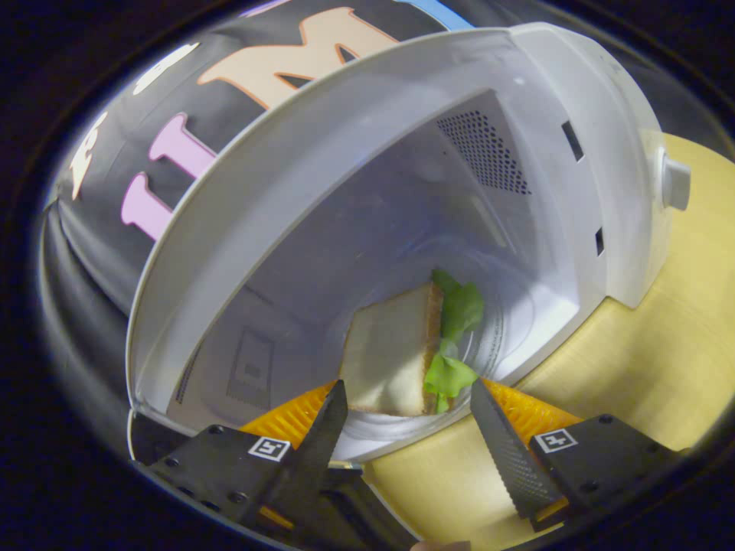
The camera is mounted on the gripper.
Could you work out the distance between the spot at (386, 418) and the spot at (212, 272)? [centimetres] No need to be exact. Write numbers in words. nineteen centimetres
Who's closer to the camera, the spot at (300, 236) or the spot at (560, 436)? the spot at (560, 436)
Depth reading at the spot at (305, 434)? [centimetres] No need to be exact. Write numbers in words. eight centimetres
how far away is the spot at (212, 272) from the camera in this shot
[centimetres] No need to be exact. Write numbers in words. eight centimetres
Estimate the camera's range to the spot at (386, 418). [centimetres] No need to be exact. Write numbers in words. eighteen centimetres
What depth would a depth sensor at the camera report for the spot at (395, 311)? [centimetres] No need to be exact. Write numbers in words. twenty-one centimetres
Looking at this photo, what's the depth of the spot at (481, 454)? [centimetres] No need to be exact. Write numbers in words. fourteen centimetres
